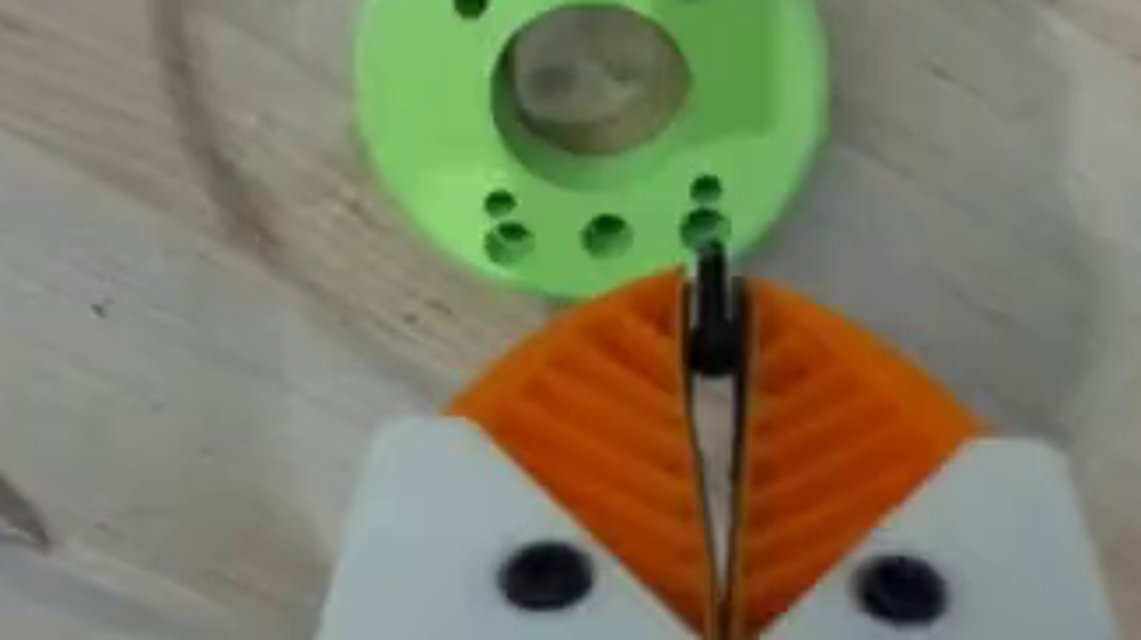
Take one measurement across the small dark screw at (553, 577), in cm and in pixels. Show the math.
Physical span ≈ 1.1 cm
Edges: (498, 577), (593, 577)
Span in pixels = 593 − 498 = 95 px
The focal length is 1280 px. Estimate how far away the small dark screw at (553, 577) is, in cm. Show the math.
Depth = focal length × physical span / span in pixels = 1280 × 1.1 / 95 = 14.8 cm
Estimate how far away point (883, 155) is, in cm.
26.7
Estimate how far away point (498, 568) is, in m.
0.144
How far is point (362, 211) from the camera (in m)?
0.268
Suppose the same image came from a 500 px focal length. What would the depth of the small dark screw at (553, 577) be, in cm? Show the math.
Depth = focal length × physical span / span in pixels = 500 × 1.1 / 95 = 5.8 cm
